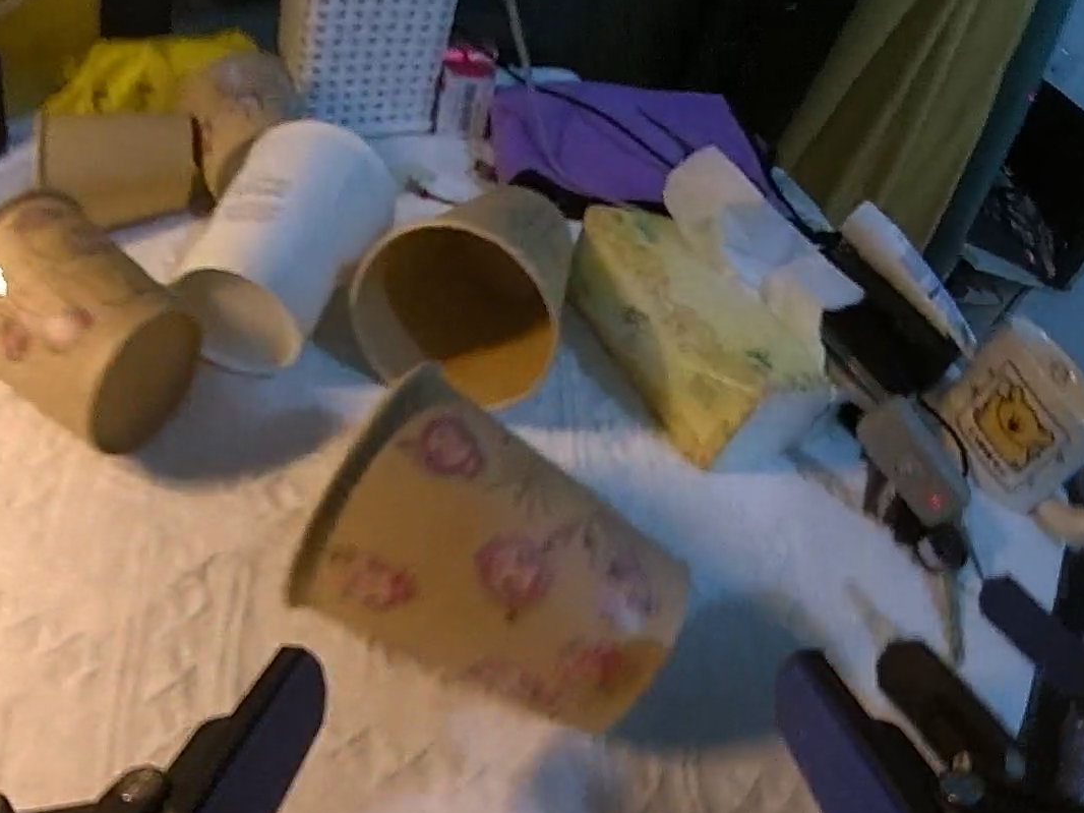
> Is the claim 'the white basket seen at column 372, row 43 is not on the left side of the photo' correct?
no
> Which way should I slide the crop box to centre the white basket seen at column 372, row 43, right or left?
left
